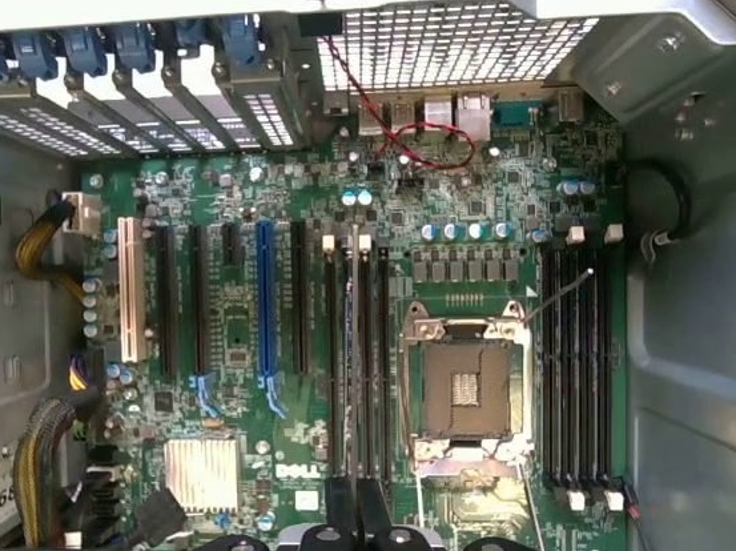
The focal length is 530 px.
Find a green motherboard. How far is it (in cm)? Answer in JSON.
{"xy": [309, 256], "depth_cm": 31.3}
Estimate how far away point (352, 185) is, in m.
0.311
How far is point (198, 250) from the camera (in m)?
0.311
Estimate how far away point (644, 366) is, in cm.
28.5
